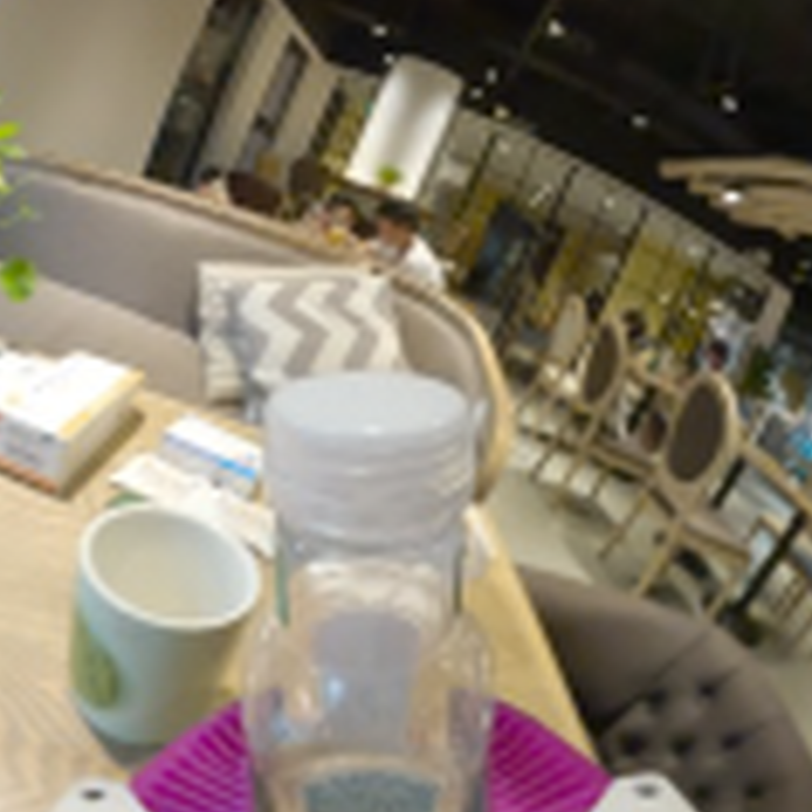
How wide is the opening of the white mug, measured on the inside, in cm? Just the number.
7.9
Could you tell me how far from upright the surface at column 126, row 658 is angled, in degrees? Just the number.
1
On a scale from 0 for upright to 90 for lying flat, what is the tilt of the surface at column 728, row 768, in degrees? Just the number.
26
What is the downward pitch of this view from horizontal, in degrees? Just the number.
15
